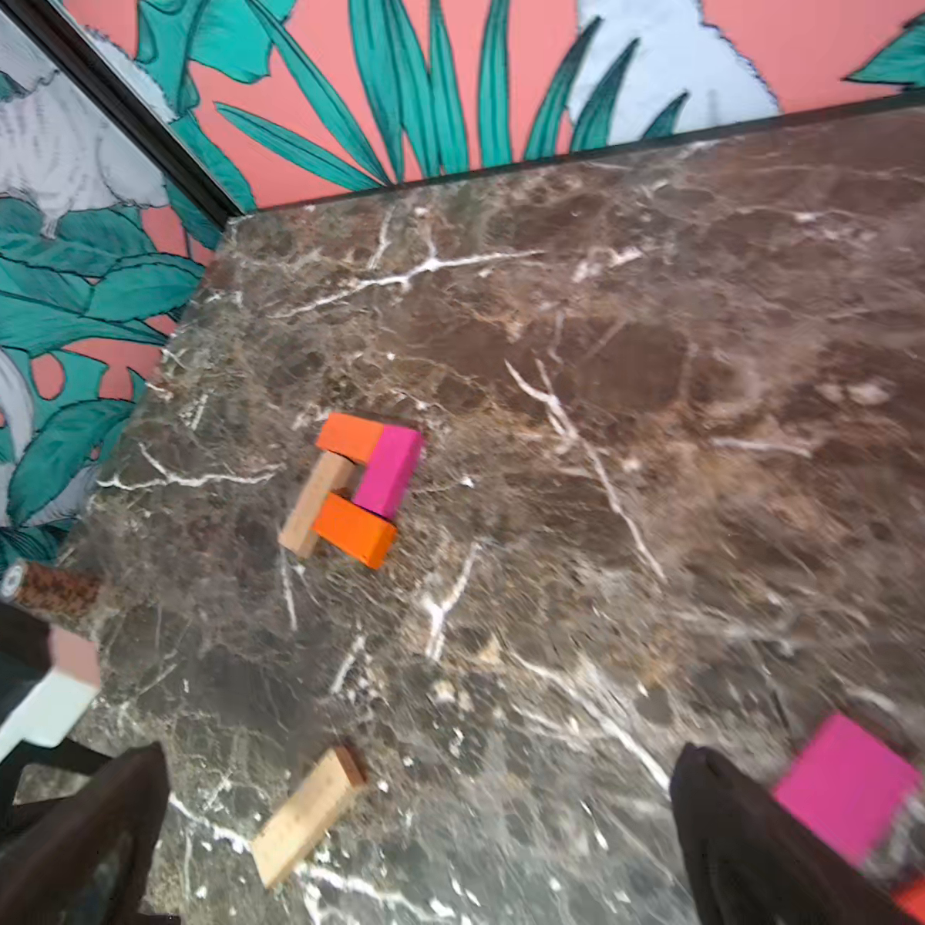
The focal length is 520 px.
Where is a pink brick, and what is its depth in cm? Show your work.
Position in the image: (398, 451)
Endpoints: (371, 512), (407, 429)
Size in the image = √((407 - 371)² + (512 - 429)²) = 90 px
Physical size ≈ 5.9 cm
Depth = focal length · physical size / size in the image = 520 · 5.9 / 90 = 34.1 cm
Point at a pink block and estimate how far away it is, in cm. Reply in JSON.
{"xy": [845, 788], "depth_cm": 19.3}
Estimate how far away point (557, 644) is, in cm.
27.6
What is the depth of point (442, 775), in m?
0.281
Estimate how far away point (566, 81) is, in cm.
39.1
